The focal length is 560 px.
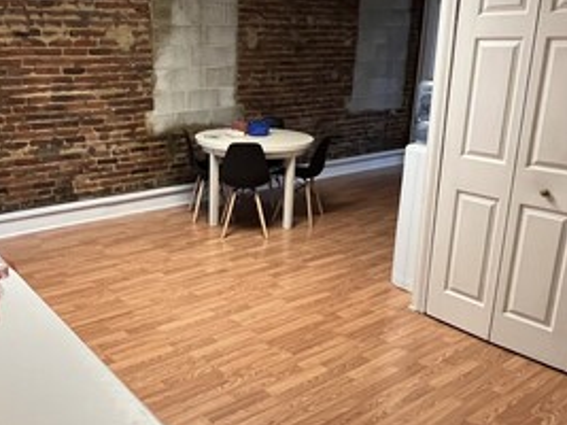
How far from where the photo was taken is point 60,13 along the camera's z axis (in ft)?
14.4

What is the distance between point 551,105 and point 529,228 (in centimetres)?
61

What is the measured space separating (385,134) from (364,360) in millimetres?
4945

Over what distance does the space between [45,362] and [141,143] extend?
4.06 m

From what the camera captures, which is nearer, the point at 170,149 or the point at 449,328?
the point at 449,328

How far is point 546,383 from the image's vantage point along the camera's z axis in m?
2.89

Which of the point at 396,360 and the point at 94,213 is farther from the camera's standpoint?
the point at 94,213

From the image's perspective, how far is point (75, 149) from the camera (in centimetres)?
473

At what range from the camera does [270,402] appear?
2.55m

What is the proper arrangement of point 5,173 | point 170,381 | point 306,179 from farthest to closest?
point 306,179, point 5,173, point 170,381

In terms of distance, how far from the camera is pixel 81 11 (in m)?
4.51

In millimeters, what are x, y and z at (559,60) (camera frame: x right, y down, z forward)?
(1220, -687, 2751)

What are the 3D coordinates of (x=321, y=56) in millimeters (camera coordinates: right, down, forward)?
(372, -1768, 6489)

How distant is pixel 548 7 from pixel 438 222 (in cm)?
120

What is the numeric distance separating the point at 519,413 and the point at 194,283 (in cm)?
204

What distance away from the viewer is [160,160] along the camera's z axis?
210 inches

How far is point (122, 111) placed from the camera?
4.96 metres

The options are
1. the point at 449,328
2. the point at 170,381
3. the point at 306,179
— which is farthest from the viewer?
the point at 306,179

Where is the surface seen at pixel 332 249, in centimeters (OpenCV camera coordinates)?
(35, 30, 454)

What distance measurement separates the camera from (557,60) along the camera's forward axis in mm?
2759

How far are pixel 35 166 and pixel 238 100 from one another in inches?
88.1

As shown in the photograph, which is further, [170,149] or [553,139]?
[170,149]

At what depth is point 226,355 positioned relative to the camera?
291 cm
